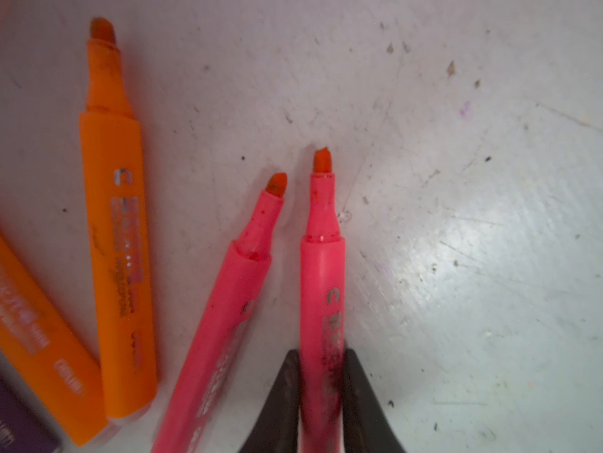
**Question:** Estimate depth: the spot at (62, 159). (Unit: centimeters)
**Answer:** Roughly 9 cm.

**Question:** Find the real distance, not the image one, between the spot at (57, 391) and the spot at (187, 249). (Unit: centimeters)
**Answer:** About 6 cm.

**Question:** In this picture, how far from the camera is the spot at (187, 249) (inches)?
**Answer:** I'd estimate 4 in.

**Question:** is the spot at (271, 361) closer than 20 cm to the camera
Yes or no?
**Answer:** yes

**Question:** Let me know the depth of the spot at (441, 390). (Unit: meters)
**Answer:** Estimated at 0.09 m.

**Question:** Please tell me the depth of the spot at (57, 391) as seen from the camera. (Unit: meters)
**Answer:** It's roughly 0.09 m from the lens.

